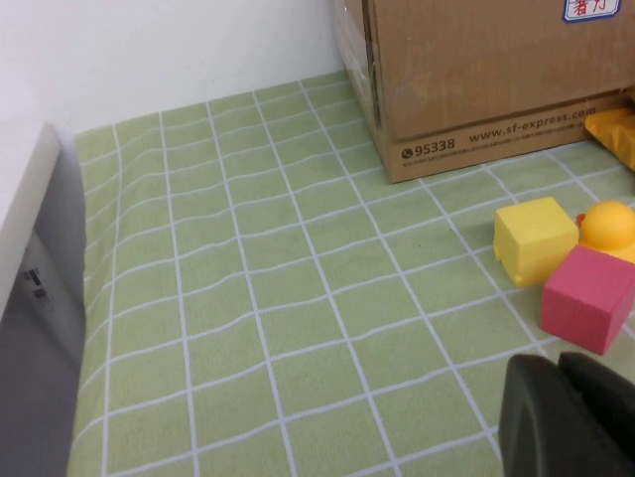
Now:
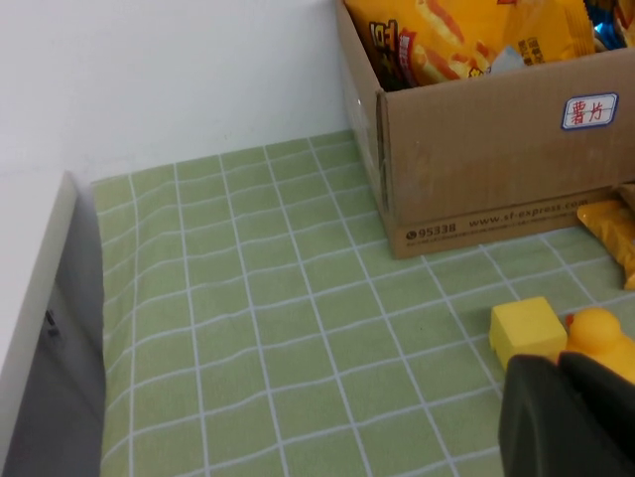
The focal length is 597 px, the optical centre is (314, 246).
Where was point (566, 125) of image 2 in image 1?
[568, 16]
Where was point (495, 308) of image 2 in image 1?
[499, 211]
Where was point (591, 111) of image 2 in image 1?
[595, 0]
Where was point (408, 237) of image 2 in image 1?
[403, 155]
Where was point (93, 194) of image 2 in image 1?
[77, 146]
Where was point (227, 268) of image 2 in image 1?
[213, 203]
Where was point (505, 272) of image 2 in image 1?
[510, 187]
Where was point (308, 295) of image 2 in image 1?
[298, 222]
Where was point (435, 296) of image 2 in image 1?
[434, 214]
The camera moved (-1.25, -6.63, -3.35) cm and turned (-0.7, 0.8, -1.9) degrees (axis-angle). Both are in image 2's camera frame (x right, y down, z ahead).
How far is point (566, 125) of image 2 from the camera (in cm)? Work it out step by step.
Same point in image 1: (568, 16)
Lens distortion: small
With the camera's turn undone = (568, 16) rotated by (0.7, -0.8, 1.9) degrees = (567, 17)
Shift in y = 17 - 125 = -108 px
Pixels from centre = 17 - 246 = -229 px
Depth = (focal length * move down - pixels from centre * move ahead) / shift = (597 * (-6.63) - (-229) * (-3.35)) / (-108) = (-3958.11 - 767.15) / (-108) = -4725.26 / (-108) = 43.8 cm
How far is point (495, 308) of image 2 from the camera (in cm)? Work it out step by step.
Same point in image 1: (499, 211)
Lens distortion: small
With the camera's turn undone = (499, 211) rotated by (0.7, -0.8, 1.9) degrees = (491, 210)
Shift in y = 210 - 308 = -98 px
Pixels from centre = 210 - 246 = -36 px
Depth = (focal length * move down - pixels from centre * move ahead) / shift = (597 * (-6.63) - (-36) * (-3.35)) / (-98) = (-3958.11 - 120.6) / (-98) = -4078.71 / (-98) = 41.6 cm
